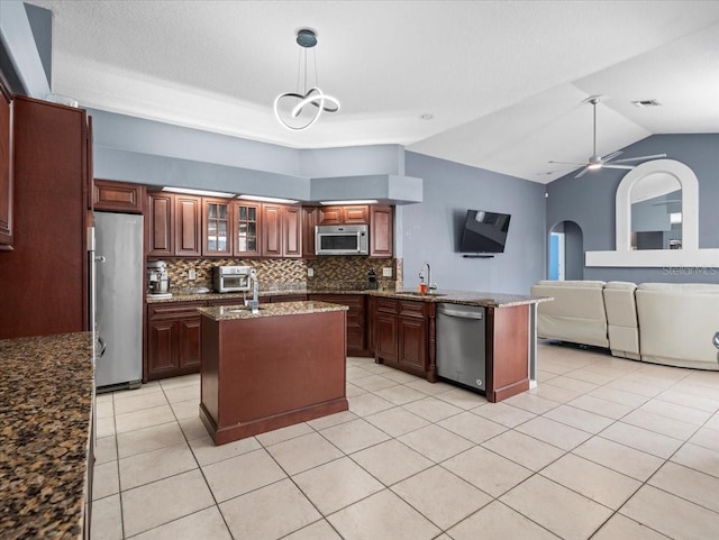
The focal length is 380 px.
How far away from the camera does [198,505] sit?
2.06 meters

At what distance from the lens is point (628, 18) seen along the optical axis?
283cm

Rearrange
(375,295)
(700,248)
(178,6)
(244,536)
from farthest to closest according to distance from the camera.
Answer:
(700,248)
(375,295)
(178,6)
(244,536)

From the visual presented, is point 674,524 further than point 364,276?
No

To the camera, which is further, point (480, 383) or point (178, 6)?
point (480, 383)

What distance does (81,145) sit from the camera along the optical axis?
2.17m

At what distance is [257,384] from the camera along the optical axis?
2.94m

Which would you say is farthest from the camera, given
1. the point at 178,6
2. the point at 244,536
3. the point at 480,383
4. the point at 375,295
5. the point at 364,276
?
the point at 364,276

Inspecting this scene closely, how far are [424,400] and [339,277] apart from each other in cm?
260

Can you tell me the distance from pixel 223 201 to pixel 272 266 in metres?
1.14

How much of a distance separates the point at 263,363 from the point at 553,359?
390 cm

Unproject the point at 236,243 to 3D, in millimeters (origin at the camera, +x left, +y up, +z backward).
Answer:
(1572, 345, -4902)

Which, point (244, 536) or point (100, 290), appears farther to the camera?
point (100, 290)

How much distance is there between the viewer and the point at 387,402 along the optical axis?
355cm

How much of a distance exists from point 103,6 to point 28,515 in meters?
3.18

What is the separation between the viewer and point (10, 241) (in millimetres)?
1896

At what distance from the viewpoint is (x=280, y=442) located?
9.12 ft

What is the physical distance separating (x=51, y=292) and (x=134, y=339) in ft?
6.75

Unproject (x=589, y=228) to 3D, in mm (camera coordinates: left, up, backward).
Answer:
(-5087, 920, -8492)

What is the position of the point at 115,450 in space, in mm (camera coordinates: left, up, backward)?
(1698, -1257, -2666)

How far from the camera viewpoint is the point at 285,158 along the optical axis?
5.50 meters

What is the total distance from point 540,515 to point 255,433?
6.39 feet

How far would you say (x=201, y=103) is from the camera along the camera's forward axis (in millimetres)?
4188
